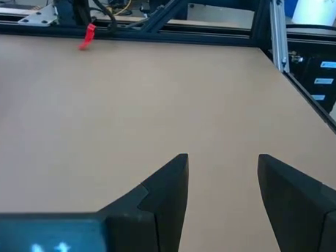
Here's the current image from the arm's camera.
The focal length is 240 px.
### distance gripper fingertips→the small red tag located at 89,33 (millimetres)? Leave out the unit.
405

